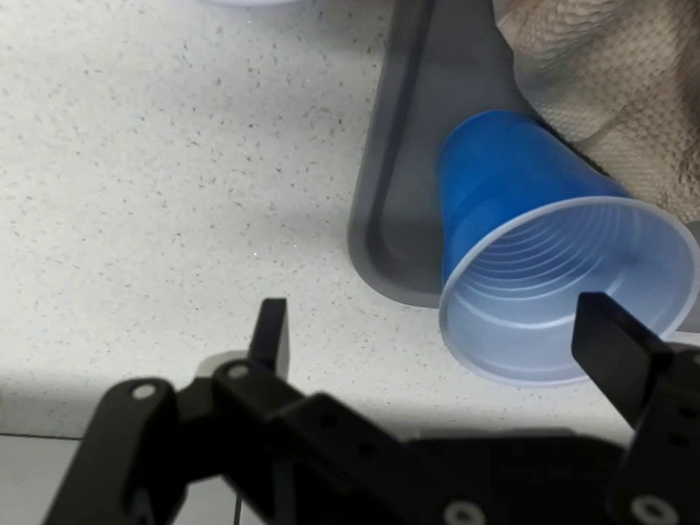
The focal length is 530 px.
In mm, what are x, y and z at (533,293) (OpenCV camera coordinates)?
(78, 13, 232)

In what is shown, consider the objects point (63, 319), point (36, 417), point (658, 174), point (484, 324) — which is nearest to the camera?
point (484, 324)

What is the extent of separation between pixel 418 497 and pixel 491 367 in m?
0.15

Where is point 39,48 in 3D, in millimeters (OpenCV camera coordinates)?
(-150, -103, 253)

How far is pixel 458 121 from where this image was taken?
11.18 inches

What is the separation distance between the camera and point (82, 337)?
369 millimetres

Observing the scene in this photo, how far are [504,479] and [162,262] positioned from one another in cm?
28.6

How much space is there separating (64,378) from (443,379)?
0.939 ft

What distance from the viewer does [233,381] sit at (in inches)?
4.38

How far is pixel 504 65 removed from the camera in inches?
10.51

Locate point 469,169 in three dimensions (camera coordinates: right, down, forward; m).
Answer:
(0.051, -0.040, 0.232)

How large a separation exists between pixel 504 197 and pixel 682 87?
143mm

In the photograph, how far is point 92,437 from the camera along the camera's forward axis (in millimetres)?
94

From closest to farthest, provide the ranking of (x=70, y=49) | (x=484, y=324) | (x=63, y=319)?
(x=484, y=324)
(x=70, y=49)
(x=63, y=319)

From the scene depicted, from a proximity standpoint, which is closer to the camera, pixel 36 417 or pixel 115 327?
pixel 115 327

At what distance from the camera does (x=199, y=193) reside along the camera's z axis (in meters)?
0.30

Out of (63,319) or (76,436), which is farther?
(76,436)

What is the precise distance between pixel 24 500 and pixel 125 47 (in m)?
0.34

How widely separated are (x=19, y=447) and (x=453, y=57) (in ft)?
1.42

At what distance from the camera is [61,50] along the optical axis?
10.01 inches

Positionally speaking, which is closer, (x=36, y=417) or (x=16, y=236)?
(x=16, y=236)

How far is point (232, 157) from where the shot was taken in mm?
292

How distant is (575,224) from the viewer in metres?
0.22
